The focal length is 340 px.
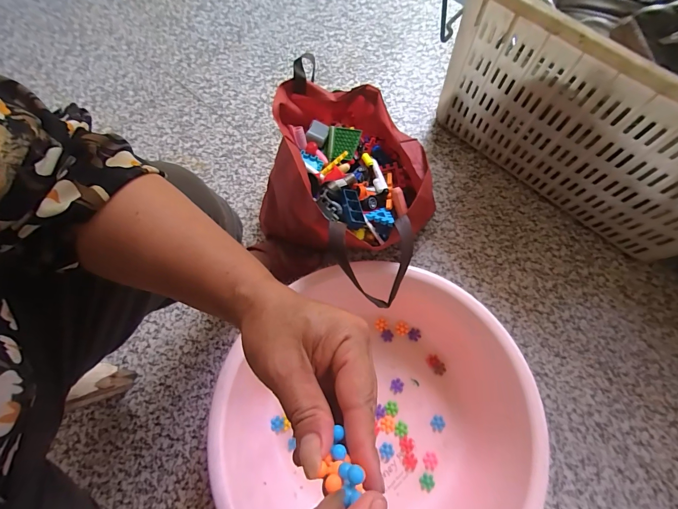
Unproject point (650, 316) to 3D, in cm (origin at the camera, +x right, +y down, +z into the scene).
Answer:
(67.7, 13.4, 73.0)

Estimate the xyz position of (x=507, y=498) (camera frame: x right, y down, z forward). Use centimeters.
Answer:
(25.0, 36.3, 50.0)

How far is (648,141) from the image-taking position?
0.54 metres

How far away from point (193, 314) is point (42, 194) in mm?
534

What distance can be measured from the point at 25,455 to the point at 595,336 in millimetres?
930

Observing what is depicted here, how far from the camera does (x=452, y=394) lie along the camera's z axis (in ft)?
2.16

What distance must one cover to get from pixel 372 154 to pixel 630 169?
0.46m

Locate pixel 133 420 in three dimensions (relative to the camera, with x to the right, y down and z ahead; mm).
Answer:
(-398, 321, 651)

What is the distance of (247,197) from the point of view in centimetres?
82.5

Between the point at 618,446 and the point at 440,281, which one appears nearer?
the point at 440,281

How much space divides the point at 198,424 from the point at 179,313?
8.85 inches

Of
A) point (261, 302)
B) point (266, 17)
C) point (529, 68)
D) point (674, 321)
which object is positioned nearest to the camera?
point (261, 302)

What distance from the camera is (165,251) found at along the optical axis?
0.23 m

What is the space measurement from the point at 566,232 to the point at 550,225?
0.128 ft

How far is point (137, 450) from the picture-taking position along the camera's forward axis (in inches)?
24.92

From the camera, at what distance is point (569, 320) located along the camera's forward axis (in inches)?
28.45

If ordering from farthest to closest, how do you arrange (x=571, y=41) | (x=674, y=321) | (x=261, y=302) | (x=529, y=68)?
(x=674, y=321) > (x=529, y=68) > (x=571, y=41) > (x=261, y=302)

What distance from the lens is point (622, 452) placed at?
2.104 ft

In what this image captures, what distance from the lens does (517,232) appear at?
793 mm

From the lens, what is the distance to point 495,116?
71.7cm

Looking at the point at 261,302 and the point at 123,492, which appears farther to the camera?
the point at 123,492

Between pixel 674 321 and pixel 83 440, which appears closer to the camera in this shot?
pixel 83 440
